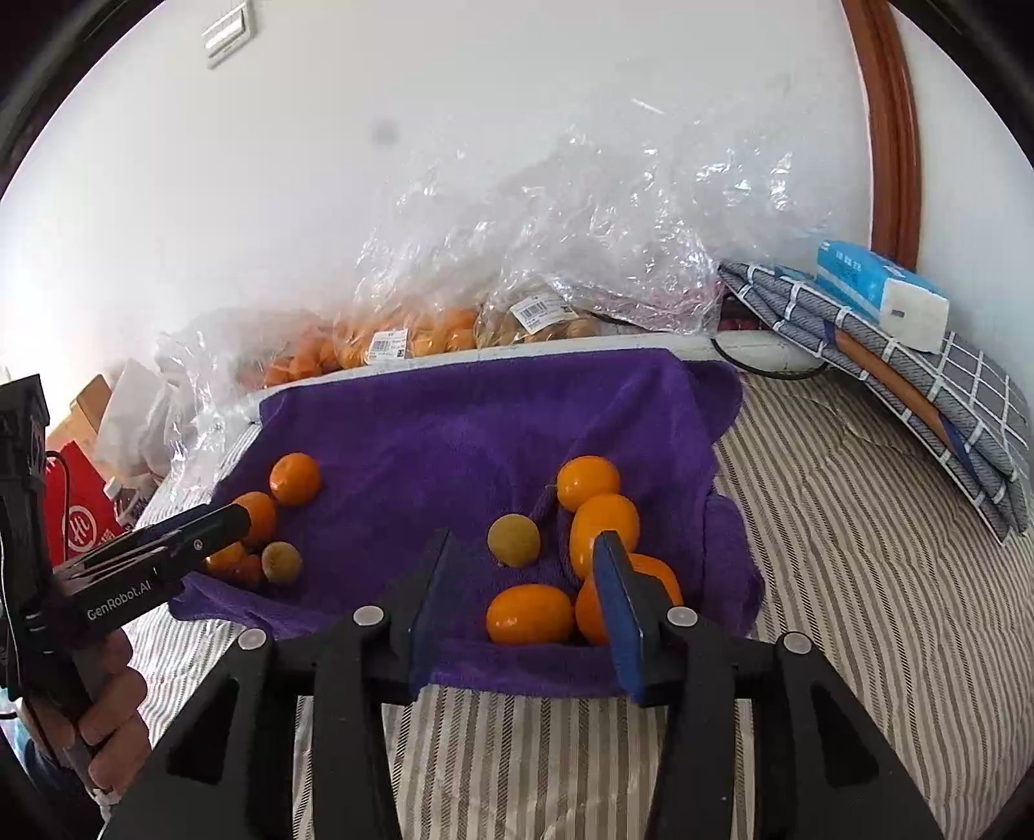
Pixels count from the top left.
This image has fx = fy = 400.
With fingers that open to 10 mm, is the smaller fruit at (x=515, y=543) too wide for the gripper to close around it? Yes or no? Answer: yes
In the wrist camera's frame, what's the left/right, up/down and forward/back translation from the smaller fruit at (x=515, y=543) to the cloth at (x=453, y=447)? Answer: 43 mm left / 45 mm up / 81 mm forward
